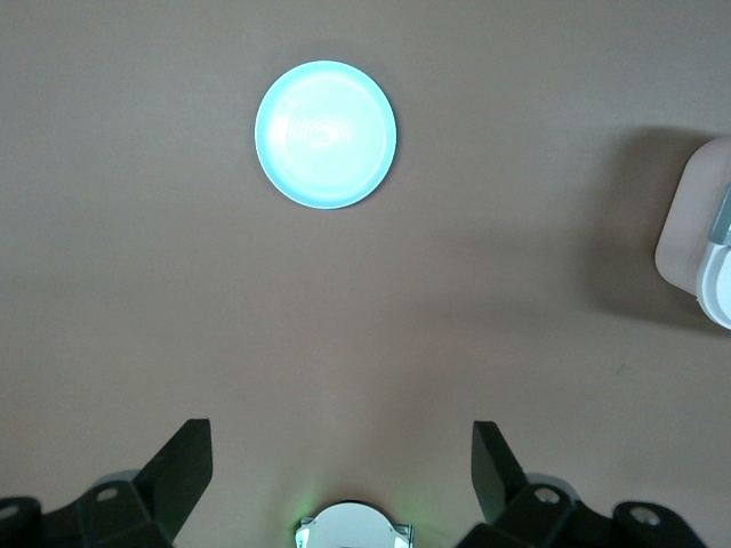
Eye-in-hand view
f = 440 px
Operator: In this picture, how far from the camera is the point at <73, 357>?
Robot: 0.689 meters.
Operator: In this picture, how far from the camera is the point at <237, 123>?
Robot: 0.593 meters.
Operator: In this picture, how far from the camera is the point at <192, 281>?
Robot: 0.649 meters.
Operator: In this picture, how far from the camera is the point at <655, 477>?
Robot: 0.689 meters.
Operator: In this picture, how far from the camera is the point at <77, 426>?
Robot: 0.718 meters.
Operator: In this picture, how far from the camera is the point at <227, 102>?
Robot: 0.587 meters.
